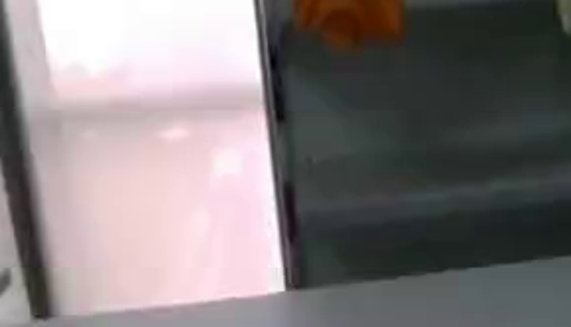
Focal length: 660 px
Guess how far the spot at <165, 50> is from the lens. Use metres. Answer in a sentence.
The camera is separated from the spot at <165, 50> by 1.682 metres.
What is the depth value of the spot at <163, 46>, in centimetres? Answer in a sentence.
The z-distance from the camera to the spot at <163, 46> is 168.0 centimetres.
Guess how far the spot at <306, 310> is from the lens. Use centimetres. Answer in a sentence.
The spot at <306, 310> has a depth from the camera of 57.4 centimetres.
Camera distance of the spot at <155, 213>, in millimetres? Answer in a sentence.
From where the picture was taken, the spot at <155, 213> is about 1761 millimetres away.
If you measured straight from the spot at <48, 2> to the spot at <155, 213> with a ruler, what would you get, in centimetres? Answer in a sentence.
In the real scene, the spot at <48, 2> and the spot at <155, 213> are separated by 59.5 centimetres, point to point.
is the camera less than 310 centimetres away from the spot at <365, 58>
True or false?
true
